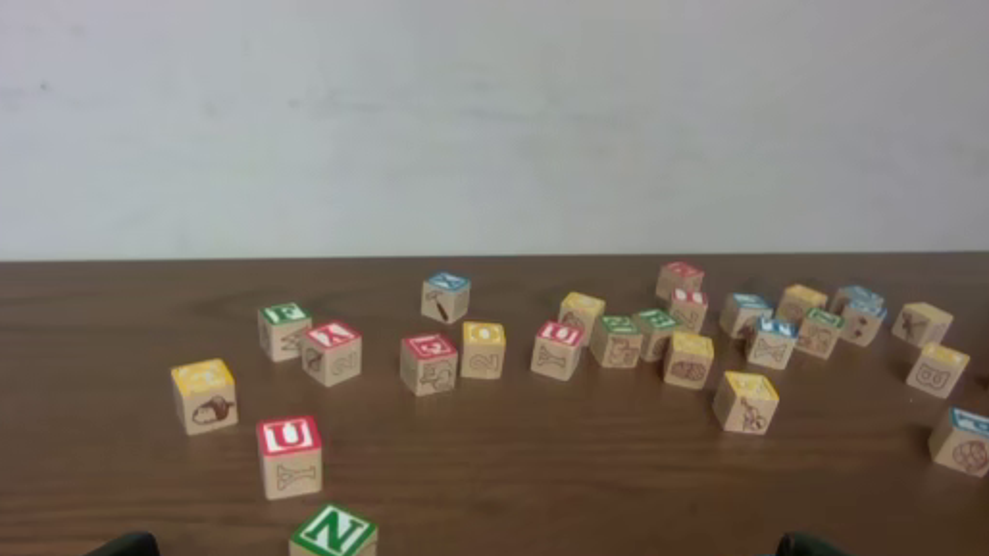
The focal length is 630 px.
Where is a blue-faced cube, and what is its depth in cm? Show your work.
Position in the image: (445, 289)
Opposite edges: (446, 272), (446, 322)
Size in pixels = 322 − 272 = 50 px
True size ≈ 4.1 cm
Depth = focal length × true size ÷ size in pixels = 630 × 4.1 ÷ 50 = 51.7 cm
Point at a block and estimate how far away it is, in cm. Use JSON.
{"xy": [333, 545], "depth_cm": 27.1}
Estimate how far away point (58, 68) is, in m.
0.48
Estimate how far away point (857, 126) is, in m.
0.69
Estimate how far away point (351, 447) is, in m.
0.38
